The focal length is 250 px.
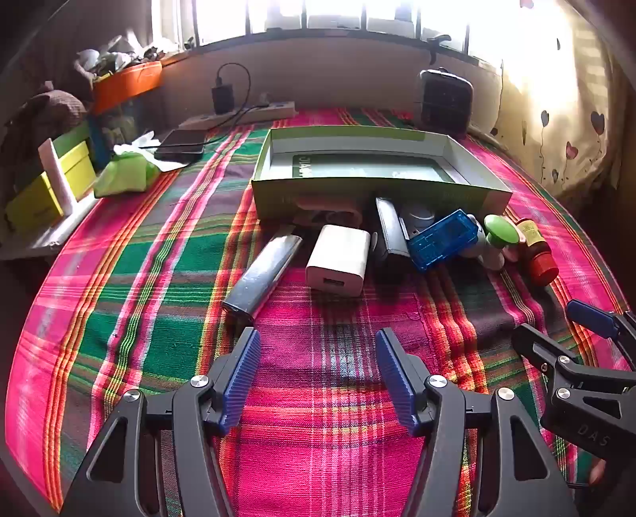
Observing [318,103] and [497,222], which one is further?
[318,103]

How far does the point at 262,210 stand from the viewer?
18.3 centimetres

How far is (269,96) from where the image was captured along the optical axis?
45.0 cm

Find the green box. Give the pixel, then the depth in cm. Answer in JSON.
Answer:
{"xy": [357, 195], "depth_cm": 17.6}

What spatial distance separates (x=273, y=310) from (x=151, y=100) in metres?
0.66

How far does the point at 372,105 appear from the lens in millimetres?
510

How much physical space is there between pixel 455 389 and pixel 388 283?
0.295ft

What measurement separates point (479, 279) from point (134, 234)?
1.004 feet

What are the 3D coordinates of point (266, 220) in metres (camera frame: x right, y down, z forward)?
(-0.041, -0.040, 0.190)

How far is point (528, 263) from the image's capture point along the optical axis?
0.493ft

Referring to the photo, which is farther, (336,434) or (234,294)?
(234,294)

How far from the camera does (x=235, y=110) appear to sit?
1.411ft

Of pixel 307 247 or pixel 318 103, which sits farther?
pixel 318 103

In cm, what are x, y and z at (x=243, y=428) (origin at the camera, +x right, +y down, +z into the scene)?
(-3.4, 7.4, 9.4)

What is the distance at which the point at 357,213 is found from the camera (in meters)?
0.17

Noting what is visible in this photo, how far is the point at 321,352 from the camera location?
121mm

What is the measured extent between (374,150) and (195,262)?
0.25m

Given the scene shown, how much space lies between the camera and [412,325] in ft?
0.42
